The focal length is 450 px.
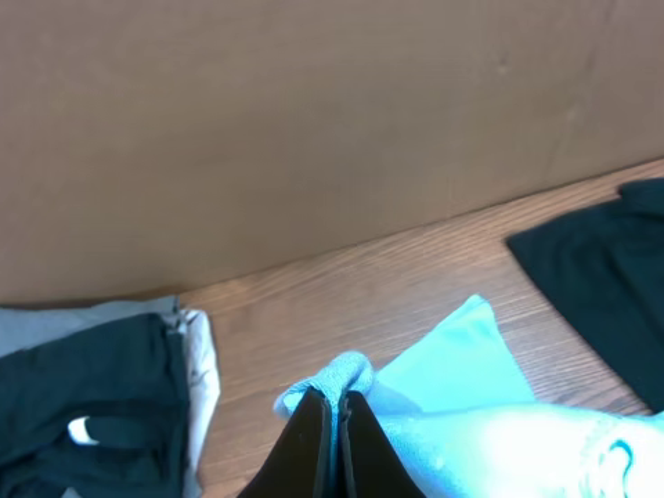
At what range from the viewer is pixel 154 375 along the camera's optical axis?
1.522ft

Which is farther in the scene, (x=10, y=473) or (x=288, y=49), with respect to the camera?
(x=10, y=473)

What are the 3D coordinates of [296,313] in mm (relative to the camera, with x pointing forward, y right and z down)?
(590, -46, 84)

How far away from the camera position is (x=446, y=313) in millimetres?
555

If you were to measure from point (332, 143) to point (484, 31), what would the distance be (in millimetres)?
162

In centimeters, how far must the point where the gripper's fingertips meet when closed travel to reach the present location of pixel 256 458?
46.9

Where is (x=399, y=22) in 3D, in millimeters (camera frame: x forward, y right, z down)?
(337, 51, -170)

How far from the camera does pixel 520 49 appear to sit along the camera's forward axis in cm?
38.9

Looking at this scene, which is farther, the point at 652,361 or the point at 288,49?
the point at 652,361

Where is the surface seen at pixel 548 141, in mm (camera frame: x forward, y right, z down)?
(523, 254, -126)

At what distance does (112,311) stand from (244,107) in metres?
0.32

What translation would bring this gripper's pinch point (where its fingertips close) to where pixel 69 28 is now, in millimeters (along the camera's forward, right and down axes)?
(188, -166, -173)

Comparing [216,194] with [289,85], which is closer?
[289,85]

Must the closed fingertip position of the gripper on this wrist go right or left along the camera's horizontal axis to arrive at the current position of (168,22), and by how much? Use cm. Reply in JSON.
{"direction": "left", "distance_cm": 10.8}

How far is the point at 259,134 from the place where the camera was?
402mm

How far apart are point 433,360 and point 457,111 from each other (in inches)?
11.08

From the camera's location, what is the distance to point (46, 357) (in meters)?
0.48

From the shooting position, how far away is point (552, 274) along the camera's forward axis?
55.5 centimetres

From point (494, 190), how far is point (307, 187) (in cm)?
25.9

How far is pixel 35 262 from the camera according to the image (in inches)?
19.17

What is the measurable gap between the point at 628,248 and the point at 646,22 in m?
0.27

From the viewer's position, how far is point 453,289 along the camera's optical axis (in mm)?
569

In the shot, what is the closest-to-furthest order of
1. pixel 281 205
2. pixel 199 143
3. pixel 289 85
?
pixel 289 85, pixel 199 143, pixel 281 205

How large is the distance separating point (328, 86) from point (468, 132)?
177 millimetres

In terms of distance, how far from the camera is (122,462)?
42.3cm

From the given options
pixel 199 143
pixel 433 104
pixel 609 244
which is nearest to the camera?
pixel 199 143

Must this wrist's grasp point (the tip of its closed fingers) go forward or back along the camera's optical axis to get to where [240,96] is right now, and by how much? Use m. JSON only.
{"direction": "forward", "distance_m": 0.264}
